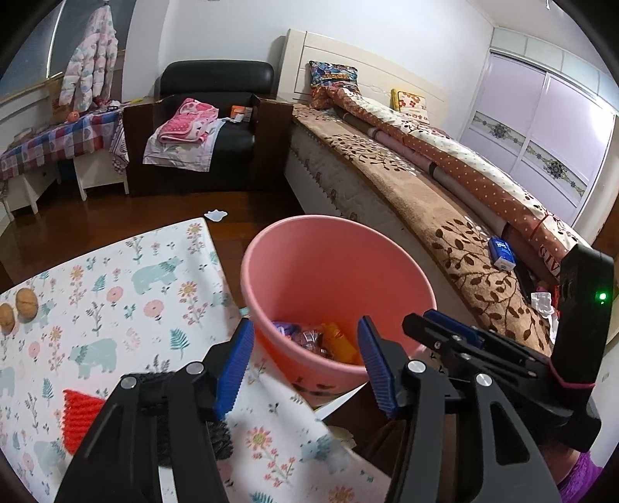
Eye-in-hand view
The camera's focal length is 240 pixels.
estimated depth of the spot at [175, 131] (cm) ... 89.0
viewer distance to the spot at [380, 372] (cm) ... 8.1
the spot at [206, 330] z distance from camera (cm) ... 20.7
